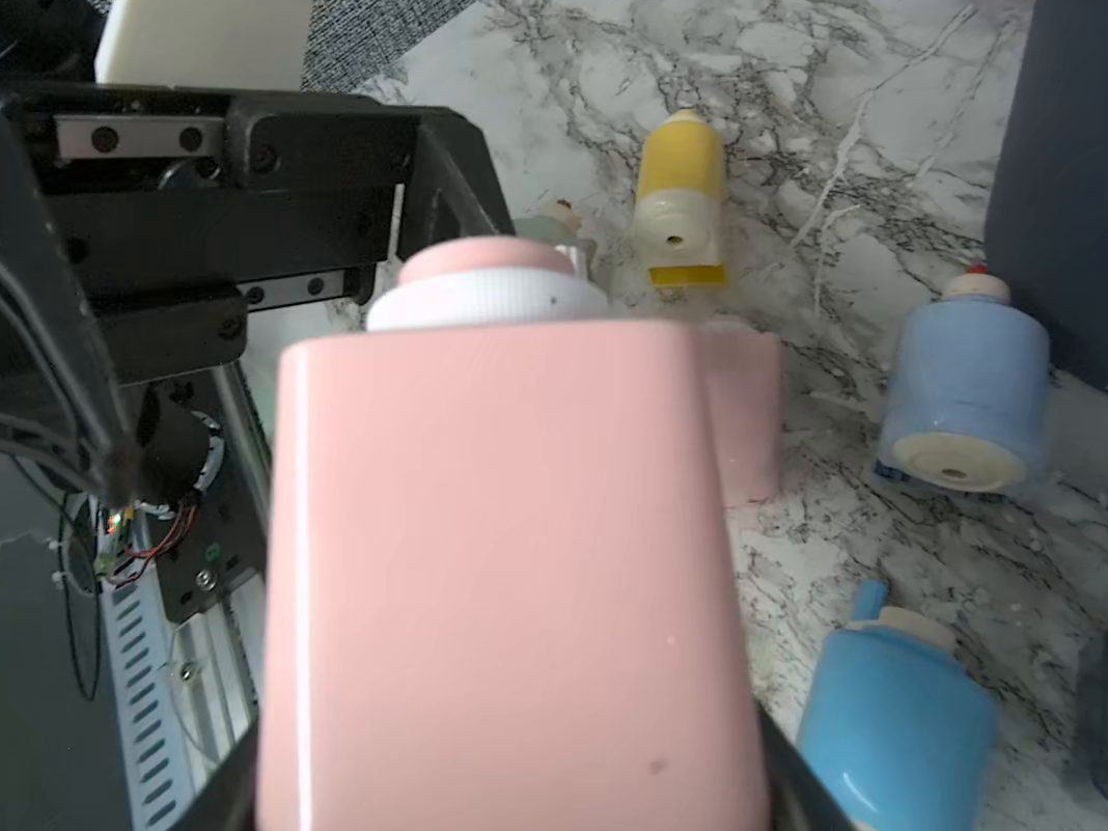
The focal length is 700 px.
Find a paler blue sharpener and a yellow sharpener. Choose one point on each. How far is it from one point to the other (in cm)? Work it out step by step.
Paler blue sharpener: at (961, 396), depth ≈ 27.7 cm
Yellow sharpener: at (680, 213), depth ≈ 37.2 cm
Gap in the image plane ≈ 12.3 cm
Depth gap = 37.2 - 27.7 = 9.5 cm
Straight-line distance = sqrt(gap in the image plane^2 + depth gap^2) = sqrt(12.3^2 + 9.5^2) = 15.5 cm
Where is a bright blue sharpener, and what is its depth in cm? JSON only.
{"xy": [891, 743], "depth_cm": 23.7}
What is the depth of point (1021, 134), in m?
0.30
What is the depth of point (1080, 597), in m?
0.30
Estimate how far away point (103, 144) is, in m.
0.17
